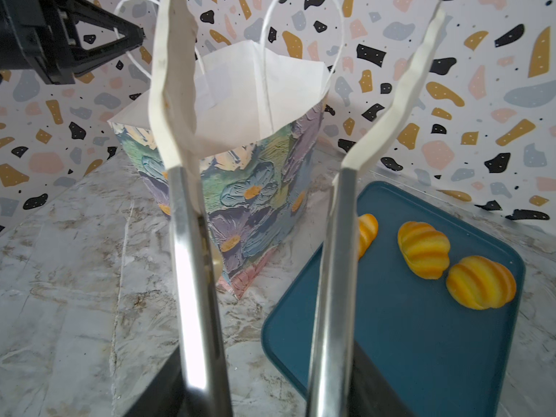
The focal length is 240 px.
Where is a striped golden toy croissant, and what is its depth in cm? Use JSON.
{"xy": [424, 244], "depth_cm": 37.3}
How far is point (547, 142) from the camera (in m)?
0.377
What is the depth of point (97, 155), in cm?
64.5
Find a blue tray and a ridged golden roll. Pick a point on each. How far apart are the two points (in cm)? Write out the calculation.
Blue tray: pixel (436, 346), depth ~ 33.2 cm
Ridged golden roll: pixel (482, 286), depth ~ 33.8 cm
Difference in the image plane ~ 10.1 cm
Depth difference = 33.8 - 33.2 = 0.6 cm
Straight-line distance = sqrt(difference in the image plane**2 + depth difference**2) = sqrt(10.1**2 + 0.6**2) = 10.1 cm
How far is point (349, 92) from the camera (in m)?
0.508
